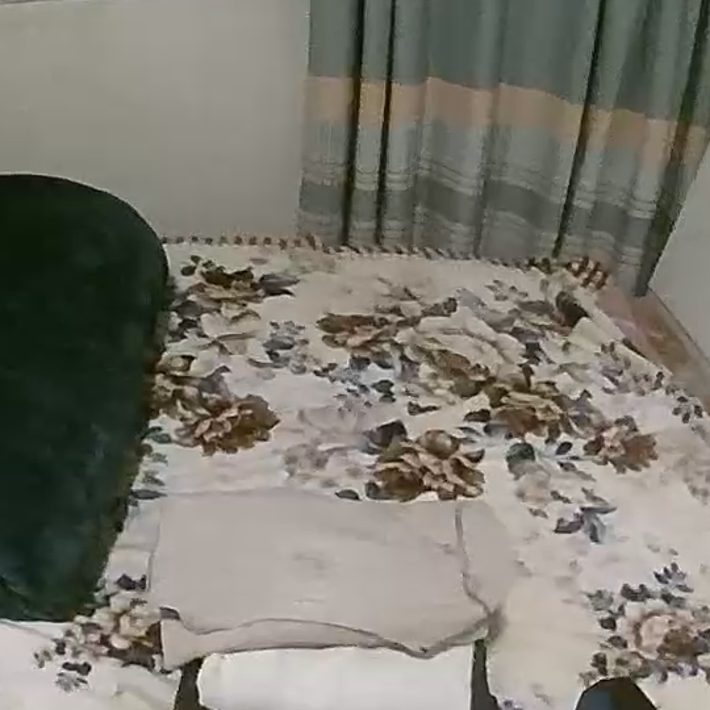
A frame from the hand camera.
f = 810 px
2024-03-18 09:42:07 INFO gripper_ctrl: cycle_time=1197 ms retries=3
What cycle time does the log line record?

The log line records a cycle time of 1197 ms.

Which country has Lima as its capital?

Peru

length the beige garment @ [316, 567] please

~12.8 inches

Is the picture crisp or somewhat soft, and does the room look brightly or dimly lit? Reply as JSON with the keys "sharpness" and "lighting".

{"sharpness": "somewhat soft", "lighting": "dim"}

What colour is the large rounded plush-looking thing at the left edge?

Dark green

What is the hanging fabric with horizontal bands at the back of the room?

A curtain

